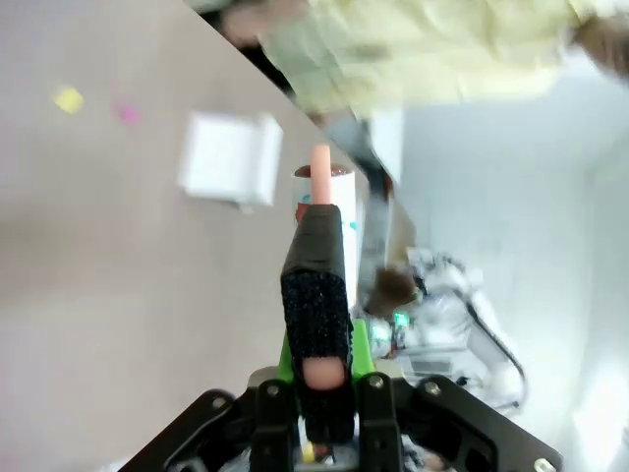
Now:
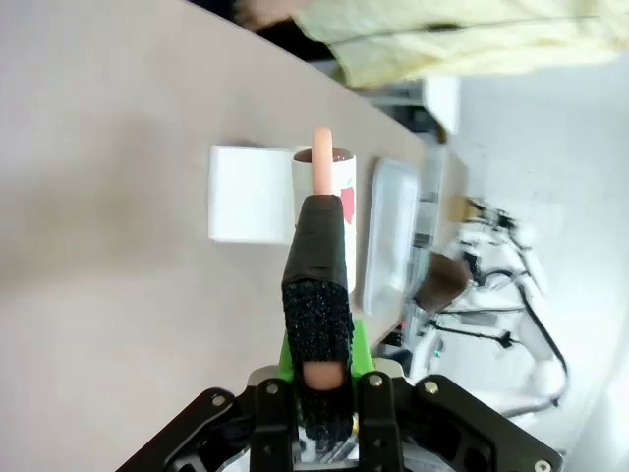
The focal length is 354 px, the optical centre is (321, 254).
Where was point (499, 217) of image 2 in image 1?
[445, 259]
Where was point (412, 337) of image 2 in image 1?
hidden
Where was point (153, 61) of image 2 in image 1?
[159, 37]
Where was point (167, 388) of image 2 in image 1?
[130, 320]
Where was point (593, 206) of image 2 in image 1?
[537, 247]
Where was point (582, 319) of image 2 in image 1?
[535, 355]
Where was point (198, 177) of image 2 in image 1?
[179, 134]
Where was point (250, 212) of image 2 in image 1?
[218, 167]
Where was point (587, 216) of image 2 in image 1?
[532, 257]
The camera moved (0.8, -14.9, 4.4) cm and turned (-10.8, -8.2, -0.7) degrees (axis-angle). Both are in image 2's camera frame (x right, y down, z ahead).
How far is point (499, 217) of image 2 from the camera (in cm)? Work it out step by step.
Match in image 1: (445, 259)
Lens distortion: too large to triangulate
Depth ≈ 221.9 cm
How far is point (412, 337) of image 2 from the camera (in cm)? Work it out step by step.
Match in image 1: hidden, so can't triangulate
Depth ≈ 219.4 cm
